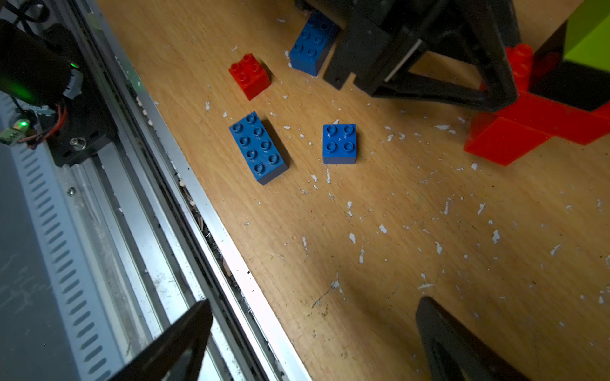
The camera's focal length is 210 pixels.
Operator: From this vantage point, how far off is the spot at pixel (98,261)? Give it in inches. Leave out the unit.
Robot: 8.6
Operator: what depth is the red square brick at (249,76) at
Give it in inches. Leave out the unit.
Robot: 9.0
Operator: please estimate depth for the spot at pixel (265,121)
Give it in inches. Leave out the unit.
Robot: 9.3
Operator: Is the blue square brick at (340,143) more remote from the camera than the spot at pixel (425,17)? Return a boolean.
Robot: true
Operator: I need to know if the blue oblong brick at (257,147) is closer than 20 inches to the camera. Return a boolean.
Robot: true
